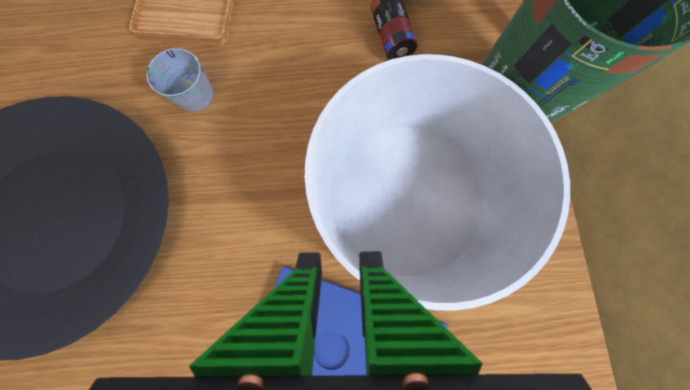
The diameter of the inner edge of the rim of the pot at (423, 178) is 16 cm.
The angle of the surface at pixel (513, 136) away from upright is 3°.
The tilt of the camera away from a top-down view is 12°.
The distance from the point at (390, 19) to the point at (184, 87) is 22 cm.
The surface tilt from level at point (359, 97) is 88°.
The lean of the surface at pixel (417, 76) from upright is 1°.
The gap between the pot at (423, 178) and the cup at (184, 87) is 14 cm.
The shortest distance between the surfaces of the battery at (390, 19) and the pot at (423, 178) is 7 cm.
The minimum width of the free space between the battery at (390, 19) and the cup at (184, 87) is 18 cm.
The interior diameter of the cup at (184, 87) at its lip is 5 cm.
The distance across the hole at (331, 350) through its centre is 3 cm.
